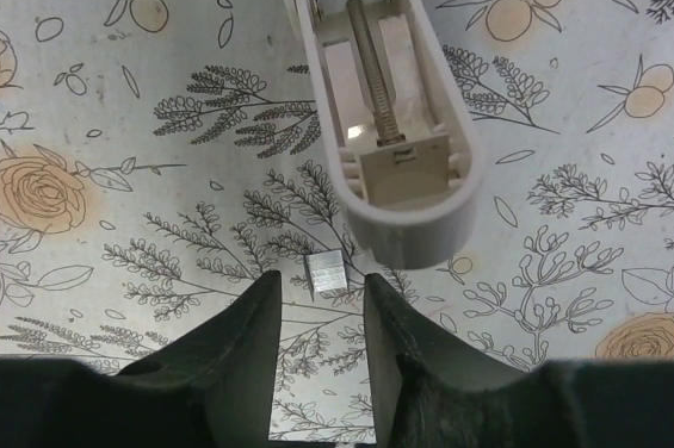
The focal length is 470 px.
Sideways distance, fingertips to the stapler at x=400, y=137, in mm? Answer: Right: 12 mm
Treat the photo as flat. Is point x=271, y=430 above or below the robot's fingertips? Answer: Below
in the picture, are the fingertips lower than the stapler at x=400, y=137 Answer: Yes
